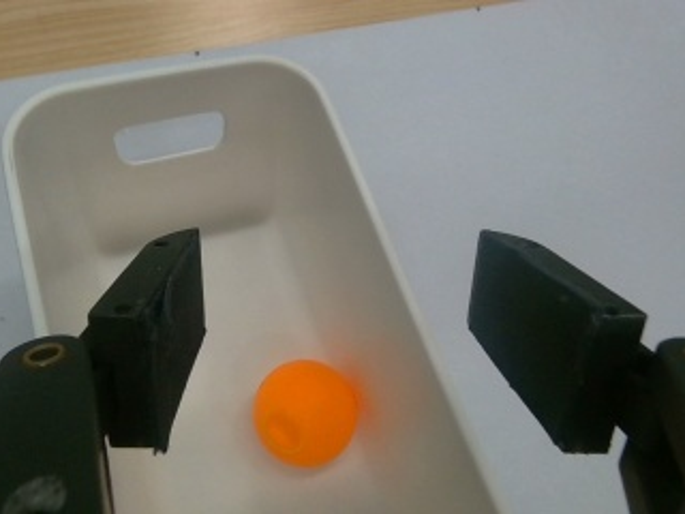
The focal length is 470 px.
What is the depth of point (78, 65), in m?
0.28
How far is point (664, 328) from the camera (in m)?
0.25
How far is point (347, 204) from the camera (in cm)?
15.1
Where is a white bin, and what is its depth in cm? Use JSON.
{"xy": [373, 230], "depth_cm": 13.8}
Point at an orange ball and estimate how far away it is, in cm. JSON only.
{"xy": [307, 412], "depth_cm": 19.4}
